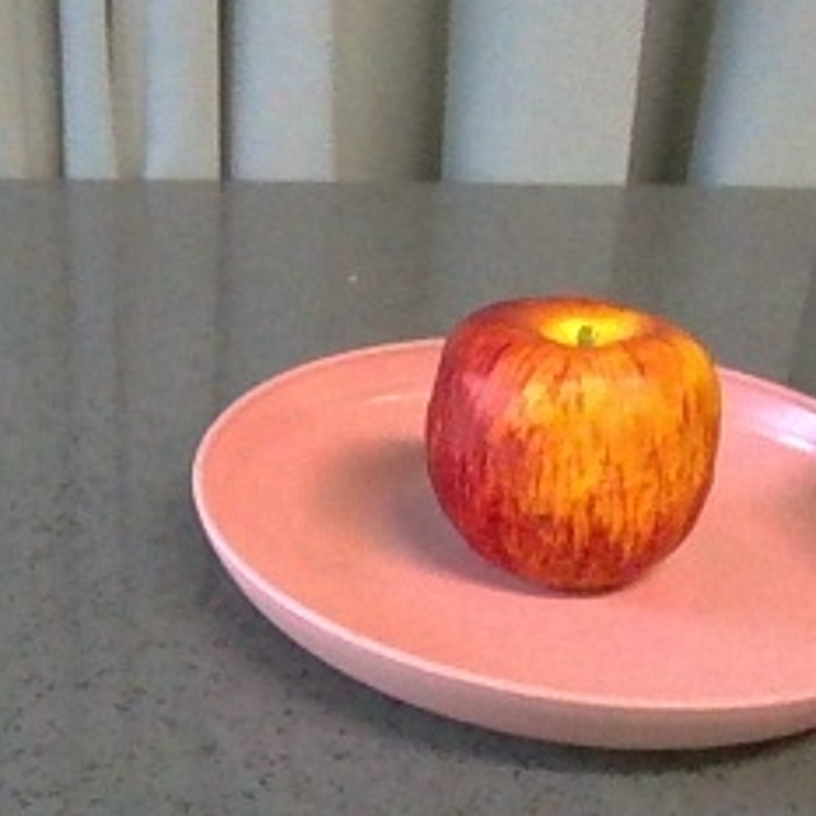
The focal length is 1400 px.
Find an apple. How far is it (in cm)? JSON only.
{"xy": [572, 425], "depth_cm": 31.7}
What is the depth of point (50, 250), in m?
0.620
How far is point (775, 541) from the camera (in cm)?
37.0
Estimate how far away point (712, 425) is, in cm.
33.3
